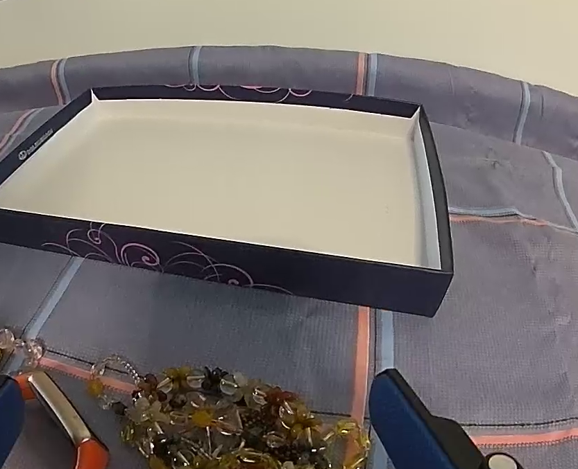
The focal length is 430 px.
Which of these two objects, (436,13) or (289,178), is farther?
(436,13)

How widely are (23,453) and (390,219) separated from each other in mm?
233

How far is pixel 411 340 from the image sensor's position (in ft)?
0.630

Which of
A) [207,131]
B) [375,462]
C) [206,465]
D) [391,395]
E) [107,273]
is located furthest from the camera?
[207,131]

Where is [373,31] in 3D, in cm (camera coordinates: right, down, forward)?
(9.0, -19.4, 37.4)

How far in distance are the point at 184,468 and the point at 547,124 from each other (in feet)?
1.421

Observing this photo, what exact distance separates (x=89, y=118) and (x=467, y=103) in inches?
14.06

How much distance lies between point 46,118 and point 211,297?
299mm

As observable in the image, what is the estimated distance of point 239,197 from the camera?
0.269 m

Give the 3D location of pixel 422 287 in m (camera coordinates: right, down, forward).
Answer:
(0.062, 0.023, 0.190)

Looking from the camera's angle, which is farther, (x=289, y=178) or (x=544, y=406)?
(x=289, y=178)

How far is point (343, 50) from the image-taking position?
1.275ft

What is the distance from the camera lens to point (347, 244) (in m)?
0.238

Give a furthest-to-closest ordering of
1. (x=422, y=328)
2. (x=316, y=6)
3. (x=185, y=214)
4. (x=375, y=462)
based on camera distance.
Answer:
(x=316, y=6) → (x=185, y=214) → (x=422, y=328) → (x=375, y=462)

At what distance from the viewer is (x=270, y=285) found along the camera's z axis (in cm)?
20.9

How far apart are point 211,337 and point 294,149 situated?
170 mm

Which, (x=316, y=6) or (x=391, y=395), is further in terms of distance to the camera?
(x=316, y=6)

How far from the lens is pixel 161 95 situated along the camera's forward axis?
34.9cm

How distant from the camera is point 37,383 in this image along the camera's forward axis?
0.455 feet

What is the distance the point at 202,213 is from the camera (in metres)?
0.256

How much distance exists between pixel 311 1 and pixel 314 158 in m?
0.176

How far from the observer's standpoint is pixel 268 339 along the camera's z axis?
191mm

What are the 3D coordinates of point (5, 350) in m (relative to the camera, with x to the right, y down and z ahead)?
(-0.139, 0.058, 0.172)
